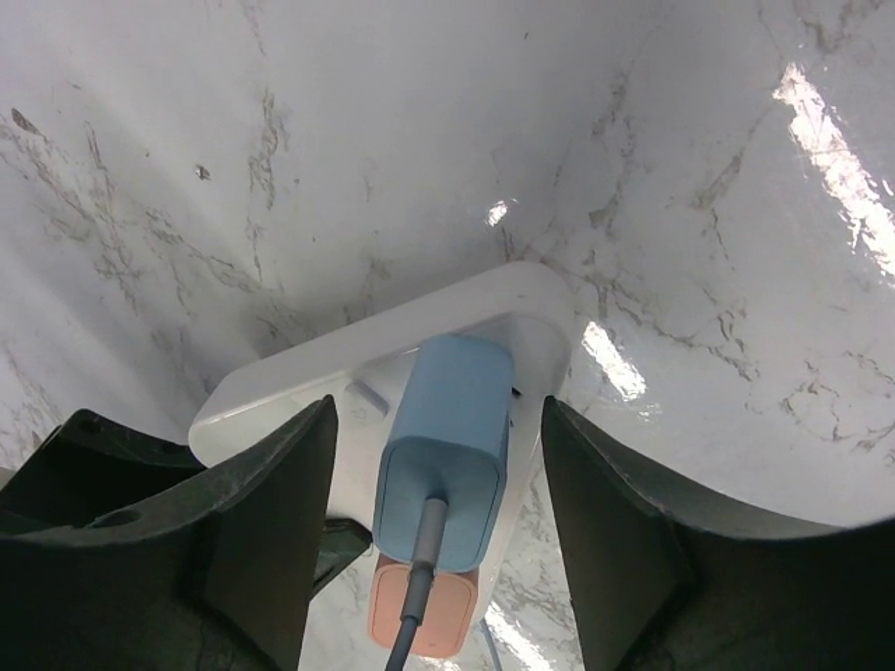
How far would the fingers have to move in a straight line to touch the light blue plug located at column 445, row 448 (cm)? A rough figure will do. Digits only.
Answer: 3
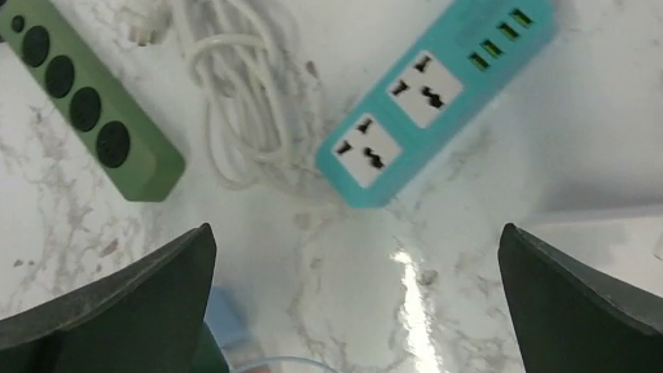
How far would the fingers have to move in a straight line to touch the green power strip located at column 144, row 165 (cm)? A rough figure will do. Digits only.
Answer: 28
